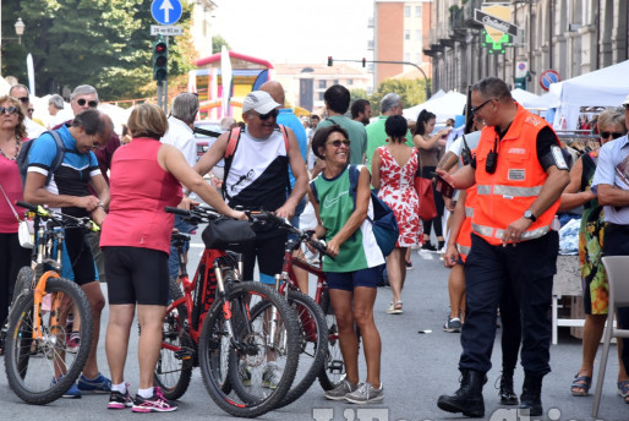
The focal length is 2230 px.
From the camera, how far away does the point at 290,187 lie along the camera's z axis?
14.7m

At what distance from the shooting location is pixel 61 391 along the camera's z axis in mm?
12583

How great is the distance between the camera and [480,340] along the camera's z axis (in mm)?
12510

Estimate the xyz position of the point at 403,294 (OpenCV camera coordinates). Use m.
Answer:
(0.93, 0.88, 23.37)

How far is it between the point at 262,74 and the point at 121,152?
208ft

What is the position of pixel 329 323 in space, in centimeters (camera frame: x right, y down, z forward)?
(9, 70, 1381)

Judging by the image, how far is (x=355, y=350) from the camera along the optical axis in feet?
43.7

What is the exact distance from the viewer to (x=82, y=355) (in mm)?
12391

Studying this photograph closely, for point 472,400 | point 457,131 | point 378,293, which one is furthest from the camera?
point 457,131

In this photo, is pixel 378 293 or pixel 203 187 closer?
pixel 203 187

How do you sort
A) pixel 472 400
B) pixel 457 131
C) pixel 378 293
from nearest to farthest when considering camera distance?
pixel 472 400
pixel 378 293
pixel 457 131

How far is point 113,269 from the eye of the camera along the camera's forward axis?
12451 millimetres

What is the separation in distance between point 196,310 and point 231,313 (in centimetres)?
48

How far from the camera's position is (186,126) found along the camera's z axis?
17747 mm

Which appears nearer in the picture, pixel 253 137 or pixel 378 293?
pixel 253 137

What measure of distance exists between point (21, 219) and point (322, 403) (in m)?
3.29

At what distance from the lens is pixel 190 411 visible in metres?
12.6

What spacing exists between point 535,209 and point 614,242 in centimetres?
135

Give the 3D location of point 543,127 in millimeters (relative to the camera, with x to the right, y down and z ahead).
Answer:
(1289, -464, 12537)

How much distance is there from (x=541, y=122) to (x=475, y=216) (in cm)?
66

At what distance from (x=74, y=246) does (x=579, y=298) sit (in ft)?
18.2

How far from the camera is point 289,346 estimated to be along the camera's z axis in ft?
39.3
